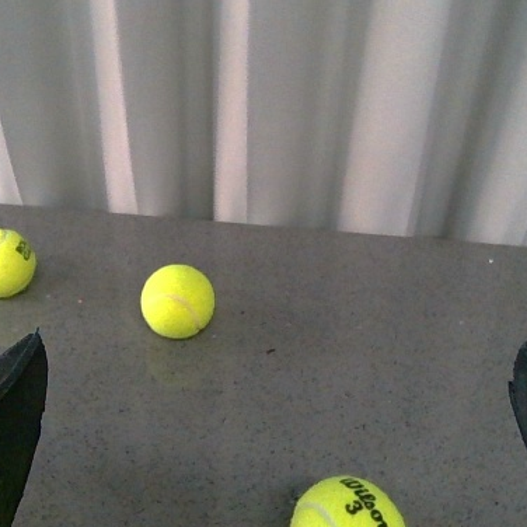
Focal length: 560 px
You're trying to reach the tennis ball at column 344, row 516. Move left or right? Answer: Right.
Estimate the distance between the camera and the tennis ball at column 344, row 516. Answer: 0.303 meters.
How far do you have to raise or lower the gripper, in its own frame, to point straight at the tennis ball at column 344, row 516? Answer: Down by 0.218 meters.
